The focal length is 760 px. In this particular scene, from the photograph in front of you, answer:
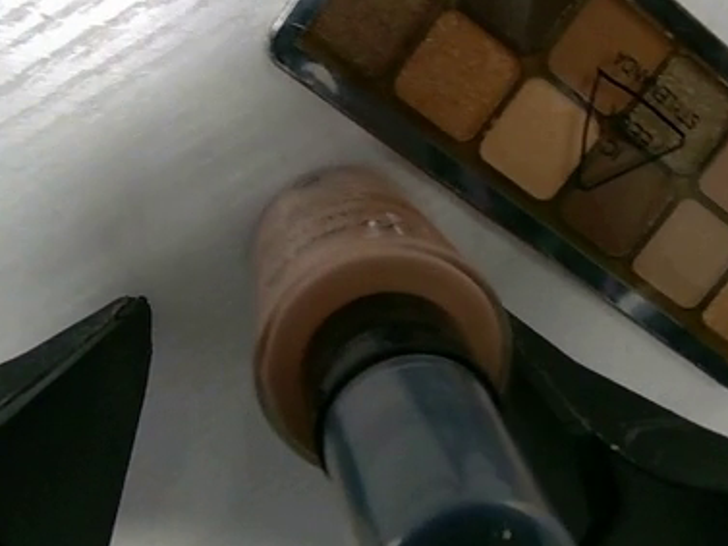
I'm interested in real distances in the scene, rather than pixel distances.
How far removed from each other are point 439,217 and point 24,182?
0.080m

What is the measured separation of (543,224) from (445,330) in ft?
0.212

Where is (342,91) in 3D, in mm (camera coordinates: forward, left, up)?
(137, 4, 33)

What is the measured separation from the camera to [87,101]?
136 millimetres

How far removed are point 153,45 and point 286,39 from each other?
2.5 centimetres

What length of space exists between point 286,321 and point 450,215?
0.205ft

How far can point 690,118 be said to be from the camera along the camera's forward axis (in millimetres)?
149

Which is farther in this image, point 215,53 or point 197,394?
point 197,394

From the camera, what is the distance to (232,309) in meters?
0.154

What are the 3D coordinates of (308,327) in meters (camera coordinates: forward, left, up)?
(0.100, 0.007, -0.007)

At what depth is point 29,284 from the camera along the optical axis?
14.6 cm

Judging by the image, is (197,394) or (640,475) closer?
(640,475)

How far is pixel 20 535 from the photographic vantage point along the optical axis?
90 mm

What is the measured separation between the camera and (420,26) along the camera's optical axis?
0.136 meters

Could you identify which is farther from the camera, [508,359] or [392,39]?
[392,39]

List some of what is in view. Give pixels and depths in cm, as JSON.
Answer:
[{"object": "beige bottle", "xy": [367, 294], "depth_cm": 10.0}]

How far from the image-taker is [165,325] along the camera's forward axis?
0.502 feet

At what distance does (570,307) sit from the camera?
165mm
